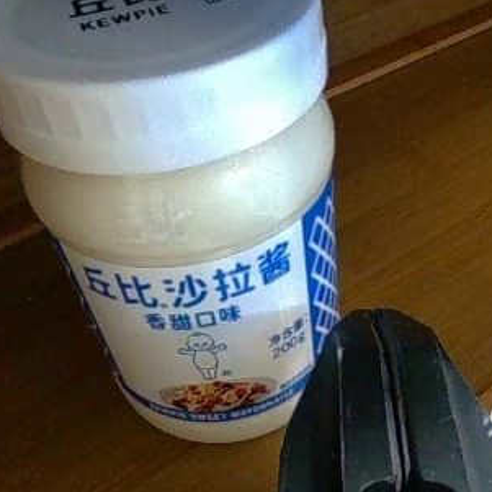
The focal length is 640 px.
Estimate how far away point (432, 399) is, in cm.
8.1
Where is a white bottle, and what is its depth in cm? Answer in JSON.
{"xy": [156, 69], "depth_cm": 9.0}
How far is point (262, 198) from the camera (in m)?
0.109
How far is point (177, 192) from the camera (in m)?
0.102
